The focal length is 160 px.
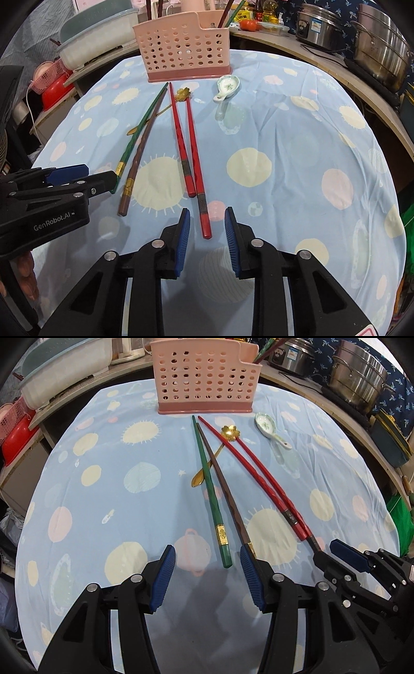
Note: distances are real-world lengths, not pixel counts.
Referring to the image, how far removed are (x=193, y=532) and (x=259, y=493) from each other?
86 mm

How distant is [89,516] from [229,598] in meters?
0.169

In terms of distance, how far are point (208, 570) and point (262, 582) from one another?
64 millimetres

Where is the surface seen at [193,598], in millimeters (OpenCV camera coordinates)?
(-12, 77, 116)

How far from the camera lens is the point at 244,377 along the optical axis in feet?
0.665

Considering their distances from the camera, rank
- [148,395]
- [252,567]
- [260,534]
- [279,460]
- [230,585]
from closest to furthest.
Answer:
[252,567], [230,585], [260,534], [279,460], [148,395]

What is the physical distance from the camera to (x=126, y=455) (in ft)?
0.635

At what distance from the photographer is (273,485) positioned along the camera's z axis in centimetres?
17.9

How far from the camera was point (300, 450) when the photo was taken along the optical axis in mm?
218

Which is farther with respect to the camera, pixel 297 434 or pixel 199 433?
pixel 297 434

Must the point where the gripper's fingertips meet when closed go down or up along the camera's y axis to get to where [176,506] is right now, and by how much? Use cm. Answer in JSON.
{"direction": "up", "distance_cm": 3.4}

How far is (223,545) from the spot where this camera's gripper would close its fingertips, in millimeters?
17

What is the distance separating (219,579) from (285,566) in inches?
2.59

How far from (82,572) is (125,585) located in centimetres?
9.8

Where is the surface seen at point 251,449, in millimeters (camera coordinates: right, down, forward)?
(63, -80, 210)

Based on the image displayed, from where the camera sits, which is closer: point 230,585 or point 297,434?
point 230,585

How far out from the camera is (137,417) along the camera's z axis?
0.792 feet

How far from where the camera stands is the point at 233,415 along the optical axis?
0.826 feet

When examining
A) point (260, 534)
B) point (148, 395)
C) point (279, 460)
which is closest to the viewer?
point (260, 534)

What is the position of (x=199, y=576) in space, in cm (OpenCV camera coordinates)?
(-0.7, 6.0, 12.7)

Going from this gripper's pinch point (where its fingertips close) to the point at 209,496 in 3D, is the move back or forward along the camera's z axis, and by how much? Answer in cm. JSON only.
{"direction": "forward", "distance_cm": 3.5}

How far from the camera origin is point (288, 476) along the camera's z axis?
0.628 feet

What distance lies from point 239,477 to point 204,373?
18.4 centimetres

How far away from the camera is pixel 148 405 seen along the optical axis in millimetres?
269

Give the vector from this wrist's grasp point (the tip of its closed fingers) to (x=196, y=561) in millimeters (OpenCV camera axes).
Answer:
(-9, 14, 3)

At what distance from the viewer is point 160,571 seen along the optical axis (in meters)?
0.084

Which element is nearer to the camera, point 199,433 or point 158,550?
point 158,550
